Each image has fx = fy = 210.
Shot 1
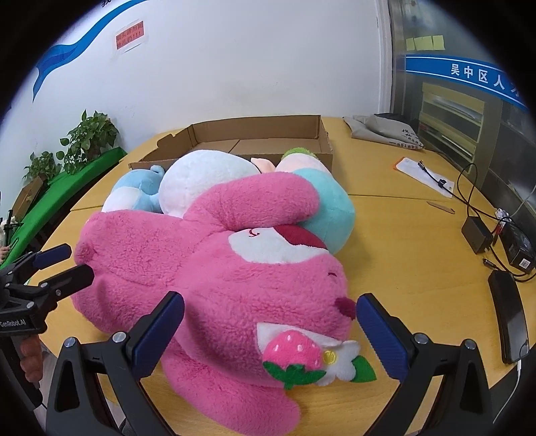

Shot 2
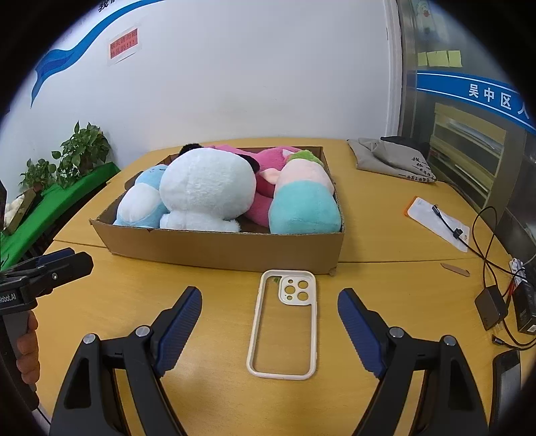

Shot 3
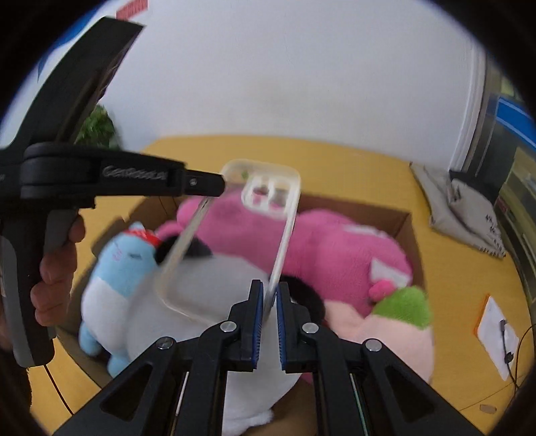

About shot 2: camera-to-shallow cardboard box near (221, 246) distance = 27 centimetres
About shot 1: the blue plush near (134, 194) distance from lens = 29 centimetres
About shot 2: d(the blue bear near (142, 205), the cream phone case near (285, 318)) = 30 centimetres
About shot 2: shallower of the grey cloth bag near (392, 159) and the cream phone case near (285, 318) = The cream phone case
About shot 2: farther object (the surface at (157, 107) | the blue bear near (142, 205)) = The surface at (157, 107)
